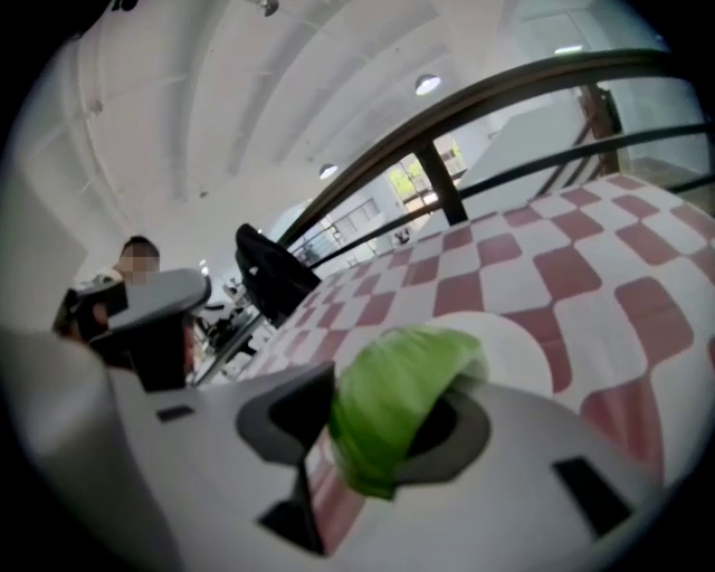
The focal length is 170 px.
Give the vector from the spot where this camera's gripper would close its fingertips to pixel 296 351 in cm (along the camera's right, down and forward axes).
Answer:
(-13.4, 10.0, 23.0)

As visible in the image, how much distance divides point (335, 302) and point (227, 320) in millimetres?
1230

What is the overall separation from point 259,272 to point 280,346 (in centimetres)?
32.9

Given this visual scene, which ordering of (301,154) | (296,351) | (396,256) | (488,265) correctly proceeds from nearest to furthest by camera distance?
(488,265), (296,351), (396,256), (301,154)

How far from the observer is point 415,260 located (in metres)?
0.350

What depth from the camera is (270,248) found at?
0.613 m

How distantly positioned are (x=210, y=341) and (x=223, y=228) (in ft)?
12.901

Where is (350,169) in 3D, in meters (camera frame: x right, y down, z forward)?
(-0.035, -0.350, 0.469)

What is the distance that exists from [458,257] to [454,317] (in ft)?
0.459

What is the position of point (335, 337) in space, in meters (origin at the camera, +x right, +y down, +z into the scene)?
(-0.046, 0.103, 0.292)

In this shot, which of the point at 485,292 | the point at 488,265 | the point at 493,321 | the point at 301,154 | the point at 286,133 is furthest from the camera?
the point at 301,154

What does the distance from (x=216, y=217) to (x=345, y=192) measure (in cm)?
458.9

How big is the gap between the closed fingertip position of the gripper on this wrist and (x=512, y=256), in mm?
244

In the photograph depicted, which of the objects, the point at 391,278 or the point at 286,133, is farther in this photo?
the point at 286,133

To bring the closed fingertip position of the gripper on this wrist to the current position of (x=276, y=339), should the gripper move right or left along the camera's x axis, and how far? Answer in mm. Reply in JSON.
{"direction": "left", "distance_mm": 256}

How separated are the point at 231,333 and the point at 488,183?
1612mm

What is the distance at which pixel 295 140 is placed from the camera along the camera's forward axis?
352.3 cm

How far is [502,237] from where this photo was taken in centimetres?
22.6

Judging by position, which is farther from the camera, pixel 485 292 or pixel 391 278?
pixel 391 278

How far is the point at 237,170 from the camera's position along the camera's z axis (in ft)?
10.470

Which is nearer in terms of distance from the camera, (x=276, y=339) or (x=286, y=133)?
(x=276, y=339)

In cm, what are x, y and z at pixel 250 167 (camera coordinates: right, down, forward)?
(-288.6, -298.1, 341.7)

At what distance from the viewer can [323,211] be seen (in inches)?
24.59

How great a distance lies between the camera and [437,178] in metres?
0.381

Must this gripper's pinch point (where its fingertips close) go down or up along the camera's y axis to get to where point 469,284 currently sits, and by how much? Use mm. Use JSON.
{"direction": "up", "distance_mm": 49}

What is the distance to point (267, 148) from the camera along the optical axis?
3.207m

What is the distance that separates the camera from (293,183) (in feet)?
14.868
